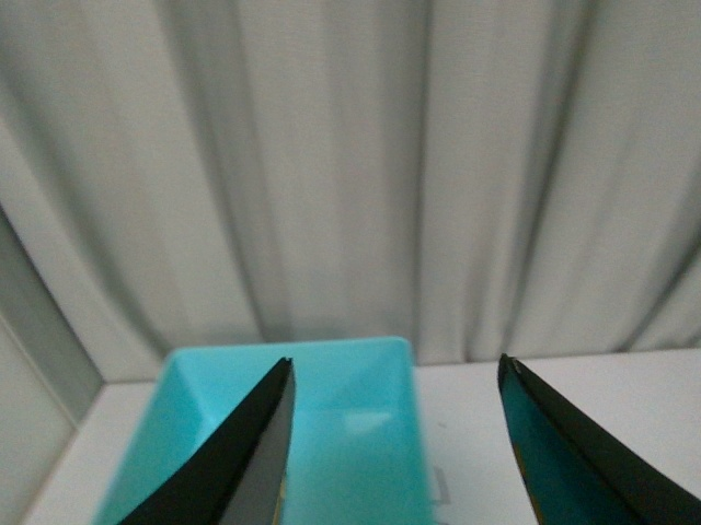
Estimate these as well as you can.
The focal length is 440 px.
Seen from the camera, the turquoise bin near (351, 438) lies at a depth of 18 in.
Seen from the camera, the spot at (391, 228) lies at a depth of 16 in.
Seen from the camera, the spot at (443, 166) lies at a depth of 14 in.
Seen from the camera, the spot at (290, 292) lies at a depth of 18 in.
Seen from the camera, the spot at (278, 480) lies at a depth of 3 in.
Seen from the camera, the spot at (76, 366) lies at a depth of 19 in.
